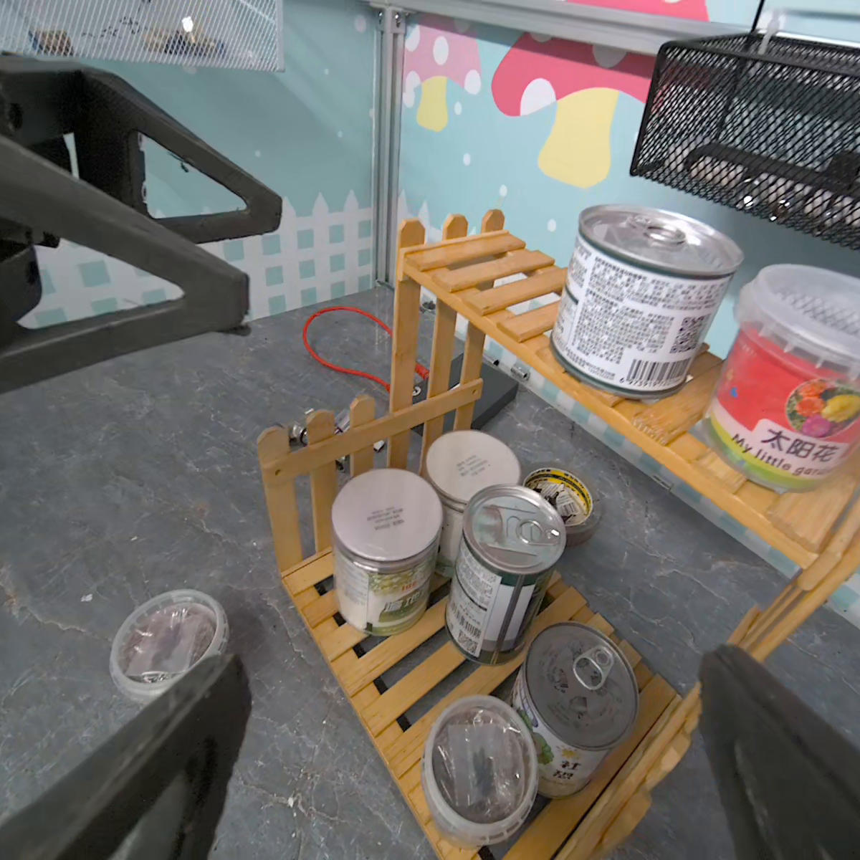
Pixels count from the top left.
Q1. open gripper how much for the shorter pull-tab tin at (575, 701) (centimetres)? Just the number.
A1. 7.9

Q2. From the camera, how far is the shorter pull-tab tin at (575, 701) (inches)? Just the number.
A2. 12.1

